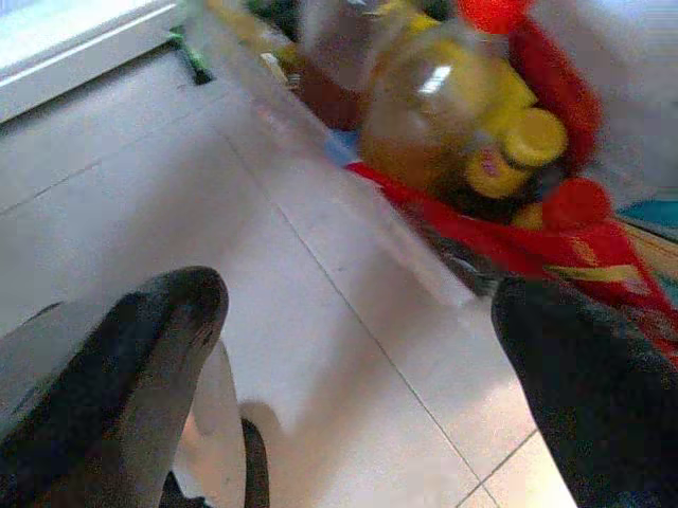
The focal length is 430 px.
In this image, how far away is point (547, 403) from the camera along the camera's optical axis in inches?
3.17

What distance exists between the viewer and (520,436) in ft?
1.66

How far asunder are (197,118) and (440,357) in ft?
1.45

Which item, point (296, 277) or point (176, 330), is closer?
point (176, 330)

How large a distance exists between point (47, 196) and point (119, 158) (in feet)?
0.33

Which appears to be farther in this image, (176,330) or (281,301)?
(281,301)

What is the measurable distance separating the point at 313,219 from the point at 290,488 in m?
0.32

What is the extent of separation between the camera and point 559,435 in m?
0.08

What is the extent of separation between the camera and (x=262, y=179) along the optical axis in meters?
0.57

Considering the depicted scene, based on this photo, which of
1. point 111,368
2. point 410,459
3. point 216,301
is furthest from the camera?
point 410,459

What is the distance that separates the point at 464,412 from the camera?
51.1 centimetres

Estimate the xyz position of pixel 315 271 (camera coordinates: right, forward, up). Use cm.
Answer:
(-3.0, 55.1, -2.9)

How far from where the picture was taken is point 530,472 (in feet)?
1.63

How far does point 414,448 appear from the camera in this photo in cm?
50.2

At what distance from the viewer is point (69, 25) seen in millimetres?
560

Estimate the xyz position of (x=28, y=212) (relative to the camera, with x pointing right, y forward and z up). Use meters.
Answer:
(-0.397, 0.546, 0.047)

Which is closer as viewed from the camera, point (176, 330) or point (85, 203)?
point (176, 330)

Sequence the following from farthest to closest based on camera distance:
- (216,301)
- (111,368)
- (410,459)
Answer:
(410,459) → (216,301) → (111,368)

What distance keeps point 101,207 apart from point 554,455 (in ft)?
1.95

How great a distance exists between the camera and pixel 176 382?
7.5 cm

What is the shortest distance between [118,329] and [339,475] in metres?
0.49

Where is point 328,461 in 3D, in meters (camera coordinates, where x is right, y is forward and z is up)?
(-0.012, 0.496, -0.247)
